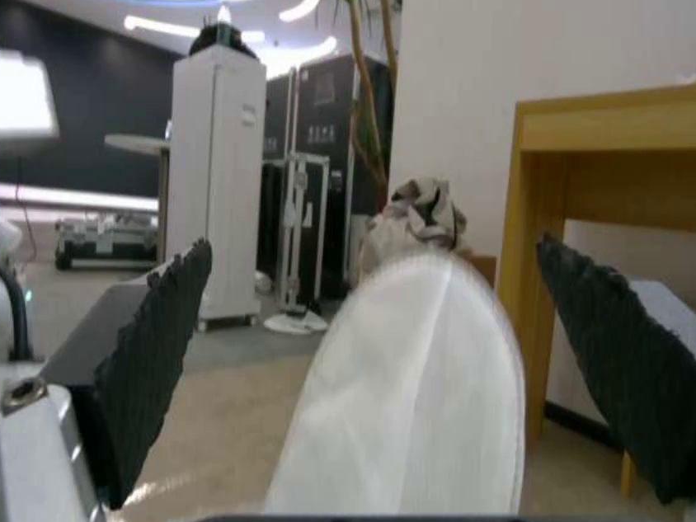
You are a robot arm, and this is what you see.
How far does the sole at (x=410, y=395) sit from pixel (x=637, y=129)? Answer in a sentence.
I'd say 1.05m.
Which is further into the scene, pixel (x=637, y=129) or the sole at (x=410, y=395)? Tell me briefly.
Farther: pixel (x=637, y=129)
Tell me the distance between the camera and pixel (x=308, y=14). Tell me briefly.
Maybe 6.06m.
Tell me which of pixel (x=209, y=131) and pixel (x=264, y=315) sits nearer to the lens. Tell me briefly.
Closer: pixel (x=209, y=131)
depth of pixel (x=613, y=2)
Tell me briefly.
1.34m or so.
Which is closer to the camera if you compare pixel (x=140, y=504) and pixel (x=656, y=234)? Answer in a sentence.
Pixel (x=140, y=504) is closest.
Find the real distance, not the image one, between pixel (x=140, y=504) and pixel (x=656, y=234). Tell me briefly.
Roughly 1.55m in a straight line.
